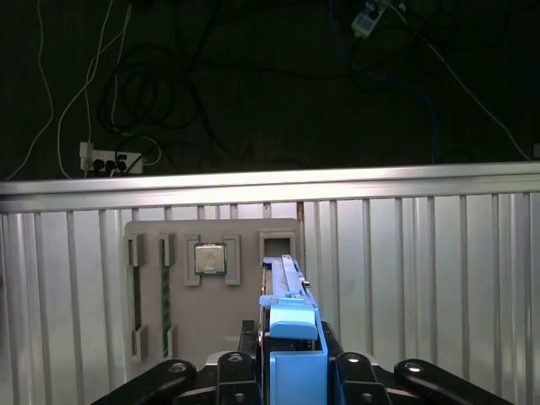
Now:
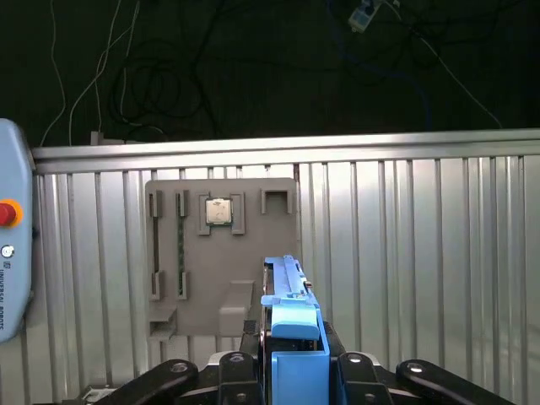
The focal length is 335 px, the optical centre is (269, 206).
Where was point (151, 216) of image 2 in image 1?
[131, 265]
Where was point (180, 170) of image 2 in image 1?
[166, 208]
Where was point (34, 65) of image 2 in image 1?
[20, 71]
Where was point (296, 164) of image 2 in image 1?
[300, 202]
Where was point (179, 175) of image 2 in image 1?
[164, 214]
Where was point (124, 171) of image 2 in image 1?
[101, 210]
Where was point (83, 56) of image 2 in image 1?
[72, 62]
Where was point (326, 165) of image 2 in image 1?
[334, 203]
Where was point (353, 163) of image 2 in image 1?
[366, 200]
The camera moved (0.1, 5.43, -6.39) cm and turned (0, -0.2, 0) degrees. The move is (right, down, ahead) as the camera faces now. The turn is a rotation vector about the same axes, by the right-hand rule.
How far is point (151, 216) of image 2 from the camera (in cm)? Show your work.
Match in image 1: (131, 265)
Lens distortion: small
Corrected for the turn = (131, 265) rotated by (0, 0.2, 0) degrees = (132, 265)
Disparity in y = 265 − 216 = 49 px
Pixels from centre = 265 − 206 = 59 px
Depth = (focal length × move down − pixels from centre × move ahead) / disparity = (335 × 5.43 − 59 × (-6.39)) / 49 = (1819.05 − (-377.01)) / 49 = 2196.06 / 49 = 44.8 cm
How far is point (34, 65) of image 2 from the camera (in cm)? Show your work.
Match in image 1: (20, 71)
Lens distortion: small
Corrected for the turn = (20, 71) rotated by (0, 0.2, 0) degrees = (22, 71)
Disparity in x = 22 − 34 = -12 px
Pixels from centre = 22 − 269 = -247 px
Depth = (focal length × move right − pixels from centre × move ahead) / disparity = (335 × 0.1 − (-247) × (-6.39)) / (-12) = (33.5 − 1578.33) / (-12) = -1544.83 / (-12) = 128.7 cm
